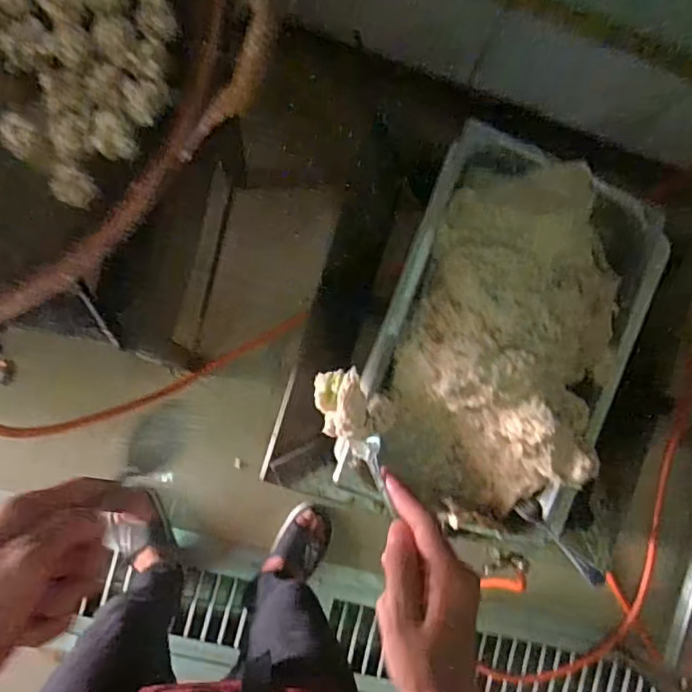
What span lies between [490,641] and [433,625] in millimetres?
545

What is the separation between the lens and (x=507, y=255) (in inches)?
30.96

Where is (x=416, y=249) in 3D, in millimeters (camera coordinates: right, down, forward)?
(100, -130, 839)

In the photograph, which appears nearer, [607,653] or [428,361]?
[428,361]

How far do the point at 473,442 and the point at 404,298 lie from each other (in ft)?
0.774

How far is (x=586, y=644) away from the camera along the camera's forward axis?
154.2cm

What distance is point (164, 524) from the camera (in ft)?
4.409

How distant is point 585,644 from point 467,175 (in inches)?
54.57

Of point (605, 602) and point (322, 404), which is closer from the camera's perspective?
point (322, 404)

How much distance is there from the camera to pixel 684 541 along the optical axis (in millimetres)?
1408

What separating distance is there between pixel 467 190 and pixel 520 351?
241 mm

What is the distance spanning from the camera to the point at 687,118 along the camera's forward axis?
0.754 metres

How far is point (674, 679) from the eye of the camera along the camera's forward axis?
1.375 m

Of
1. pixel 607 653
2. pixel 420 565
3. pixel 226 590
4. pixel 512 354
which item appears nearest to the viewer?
pixel 420 565

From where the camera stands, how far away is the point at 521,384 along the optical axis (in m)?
0.759

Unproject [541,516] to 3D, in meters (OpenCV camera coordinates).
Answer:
(0.297, 0.260, 0.851)

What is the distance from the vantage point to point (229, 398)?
1.436m

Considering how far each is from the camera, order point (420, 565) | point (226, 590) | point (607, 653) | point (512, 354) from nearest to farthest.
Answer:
point (420, 565) → point (512, 354) → point (226, 590) → point (607, 653)

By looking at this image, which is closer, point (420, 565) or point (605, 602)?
point (420, 565)

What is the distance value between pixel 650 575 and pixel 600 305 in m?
1.094

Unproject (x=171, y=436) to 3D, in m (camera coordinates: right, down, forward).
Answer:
(-0.433, 0.231, 1.439)

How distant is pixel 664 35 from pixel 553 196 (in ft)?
0.686

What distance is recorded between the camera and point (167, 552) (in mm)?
1333
